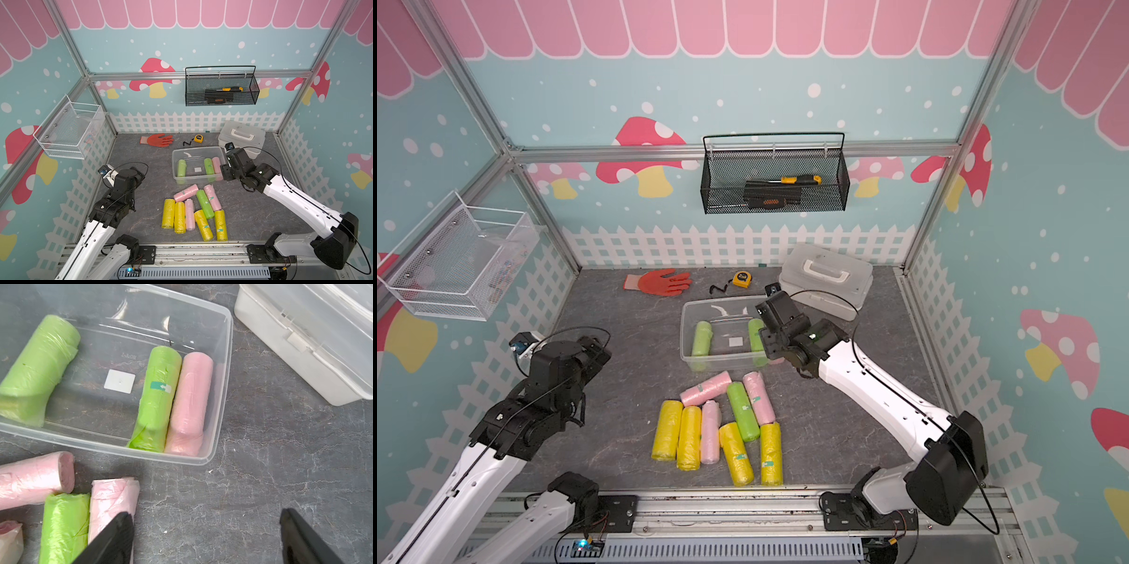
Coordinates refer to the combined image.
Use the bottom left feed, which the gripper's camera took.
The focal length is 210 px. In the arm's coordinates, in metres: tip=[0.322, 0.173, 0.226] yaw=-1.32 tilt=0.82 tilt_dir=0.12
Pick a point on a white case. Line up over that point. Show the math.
White case: pixel (332, 312)
Spot straight below the gripper: (183, 502)
Gap right in the image ≈ 0.176 m
Gap up in the image ≈ 0.219 m
Image right, in the arm's axes = (cos(yaw), sin(yaw)) = (cos(-1.32), sin(-1.32)) = (0.248, -0.969)
Image up, in the arm's axes = (-sin(yaw), cos(yaw)) = (0.969, 0.248)
Move = gap right × image right + gap up × image up = 0.176 × (0.248, -0.969) + 0.219 × (0.969, 0.248) = (0.256, -0.116) m
Goal = tip + move = (0.322, 0.173) + (0.256, -0.116) = (0.578, 0.057) m
Distance to move = √(0.256² + (-0.116)²) = 0.281 m
Lined up already (within 0.02 m)? 0.281 ≥ 0.02, so no
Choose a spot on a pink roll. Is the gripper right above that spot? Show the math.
Pink roll: pixel (191, 397)
Spot straight below the gripper: (183, 502)
Gap right in the image ≈ 0.003 m
Gap up in the image ≈ 0.127 m
Image right, in the arm's axes = (cos(yaw), sin(yaw)) = (cos(-1.32), sin(-1.32)) = (0.248, -0.969)
Image up, in the arm's axes = (-sin(yaw), cos(yaw)) = (0.969, 0.248)
Move = gap right × image right + gap up × image up = 0.003 × (0.248, -0.969) + 0.127 × (0.969, 0.248) = (0.124, 0.029) m
Goal = tip + move = (0.322, 0.173) + (0.124, 0.029) = (0.446, 0.202) m
Distance to move = √(0.124² + 0.029²) = 0.127 m
Lined up (within 0.02 m)? 0.127 ≥ 0.02, so no
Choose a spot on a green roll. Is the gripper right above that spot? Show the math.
Green roll: pixel (35, 372)
Spot straight below the gripper: (183, 502)
Gap right in the image ≈ -0.199 m
Gap up in the image ≈ 0.145 m
Image right, in the arm's axes = (cos(yaw), sin(yaw)) = (cos(-1.32), sin(-1.32)) = (0.248, -0.969)
Image up, in the arm's axes = (-sin(yaw), cos(yaw)) = (0.969, 0.248)
Move = gap right × image right + gap up × image up = -0.199 × (0.248, -0.969) + 0.145 × (0.969, 0.248) = (0.091, 0.229) m
Goal = tip + move = (0.322, 0.173) + (0.091, 0.229) = (0.413, 0.402) m
Distance to move = √(0.091² + 0.229²) = 0.246 m
Lined up (within 0.02 m)? 0.246 ≥ 0.02, so no
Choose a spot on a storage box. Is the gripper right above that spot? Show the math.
Storage box: pixel (110, 332)
Spot straight below the gripper: (183, 502)
Gap right in the image ≈ -0.134 m
Gap up in the image ≈ 0.244 m
Image right, in the arm's axes = (cos(yaw), sin(yaw)) = (cos(-1.32), sin(-1.32)) = (0.248, -0.969)
Image up, in the arm's axes = (-sin(yaw), cos(yaw)) = (0.969, 0.248)
Move = gap right × image right + gap up × image up = -0.134 × (0.248, -0.969) + 0.244 × (0.969, 0.248) = (0.203, 0.190) m
Goal = tip + move = (0.322, 0.173) + (0.203, 0.190) = (0.525, 0.363) m
Distance to move = √(0.203² + 0.190²) = 0.278 m
Lined up (within 0.02 m)? 0.278 ≥ 0.02, so no
